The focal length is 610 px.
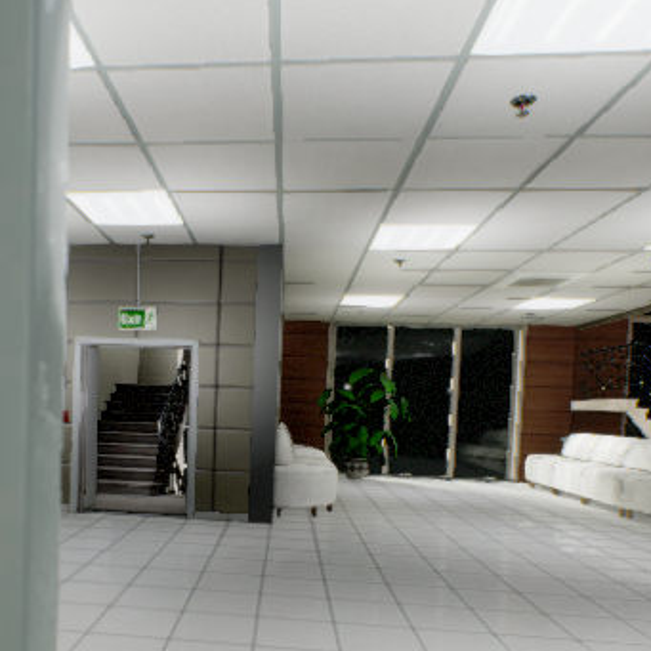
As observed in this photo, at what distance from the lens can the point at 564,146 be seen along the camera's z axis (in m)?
5.00

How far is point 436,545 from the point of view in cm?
645

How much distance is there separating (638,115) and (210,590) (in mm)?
4217

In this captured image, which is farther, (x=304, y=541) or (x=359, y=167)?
(x=304, y=541)

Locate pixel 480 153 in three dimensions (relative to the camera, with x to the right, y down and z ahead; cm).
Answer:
(106, -118, 504)

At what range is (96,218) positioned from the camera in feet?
20.8

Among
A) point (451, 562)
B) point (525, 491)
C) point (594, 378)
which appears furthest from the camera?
point (594, 378)

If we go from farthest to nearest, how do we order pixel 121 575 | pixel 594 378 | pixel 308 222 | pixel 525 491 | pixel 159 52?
pixel 594 378 > pixel 525 491 > pixel 308 222 > pixel 121 575 > pixel 159 52

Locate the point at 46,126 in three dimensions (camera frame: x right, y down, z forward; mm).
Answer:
(-192, -134, 420)

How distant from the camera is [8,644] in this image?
1.15 feet

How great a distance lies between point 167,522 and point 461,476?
8.40m

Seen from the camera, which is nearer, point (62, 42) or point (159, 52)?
point (62, 42)

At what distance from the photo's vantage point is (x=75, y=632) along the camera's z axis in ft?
10.4

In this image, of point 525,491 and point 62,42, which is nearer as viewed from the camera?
point 62,42

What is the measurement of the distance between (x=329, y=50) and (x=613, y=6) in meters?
1.31

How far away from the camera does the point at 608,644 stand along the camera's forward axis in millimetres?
3858

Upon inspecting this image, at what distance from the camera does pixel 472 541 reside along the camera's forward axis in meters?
6.80

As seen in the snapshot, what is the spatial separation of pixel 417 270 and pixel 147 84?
5.49 meters

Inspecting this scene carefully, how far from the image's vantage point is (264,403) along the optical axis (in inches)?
283

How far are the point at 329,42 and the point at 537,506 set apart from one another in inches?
326

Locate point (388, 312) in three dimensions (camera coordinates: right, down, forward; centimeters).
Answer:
(111, -15, 1242)

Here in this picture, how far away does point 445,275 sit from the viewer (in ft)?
30.0

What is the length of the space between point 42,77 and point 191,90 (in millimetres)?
3789
